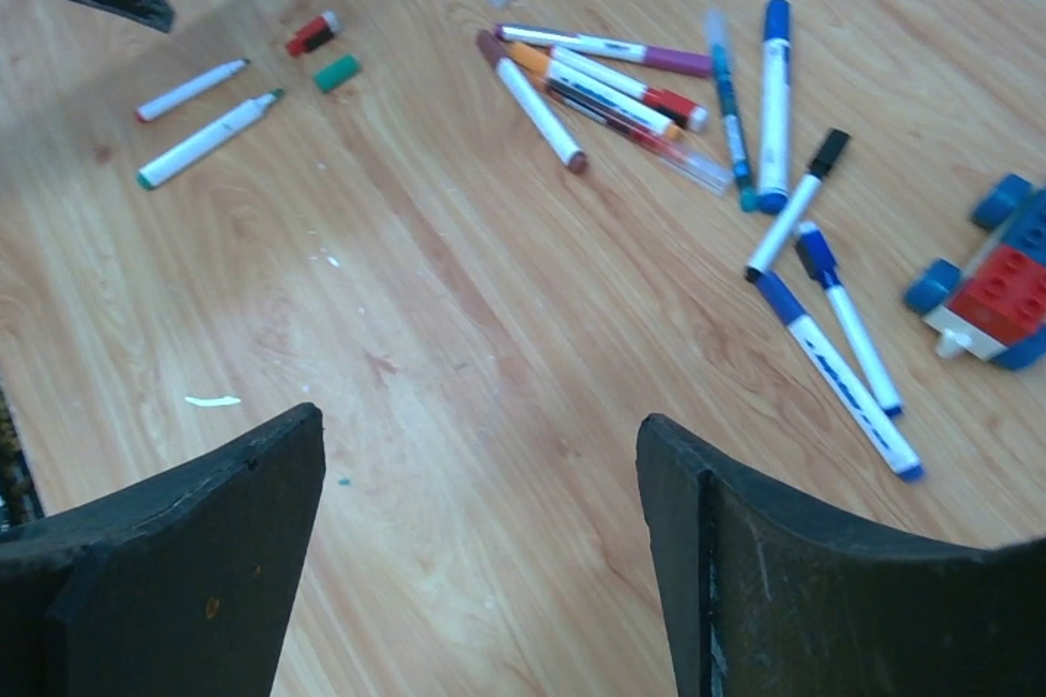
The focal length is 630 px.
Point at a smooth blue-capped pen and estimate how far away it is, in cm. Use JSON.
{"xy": [903, 461], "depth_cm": 29.4}
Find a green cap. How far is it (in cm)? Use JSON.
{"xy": [330, 76], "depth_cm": 41.6}
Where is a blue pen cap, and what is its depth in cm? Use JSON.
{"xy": [779, 32], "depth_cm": 37.5}
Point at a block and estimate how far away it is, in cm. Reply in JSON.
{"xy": [1011, 292], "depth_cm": 27.8}
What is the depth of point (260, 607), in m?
0.110
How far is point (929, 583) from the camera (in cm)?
4.7
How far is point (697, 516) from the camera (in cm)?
10.0
